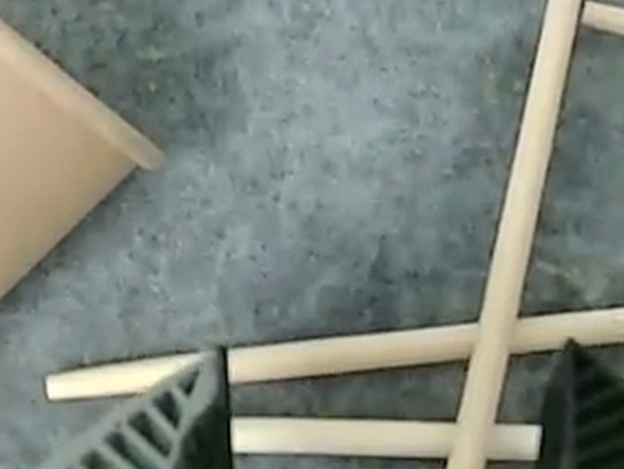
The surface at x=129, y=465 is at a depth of 10.5 cm.
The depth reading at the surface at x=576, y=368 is 12.4 cm.
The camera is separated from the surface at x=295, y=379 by 17.2 cm.
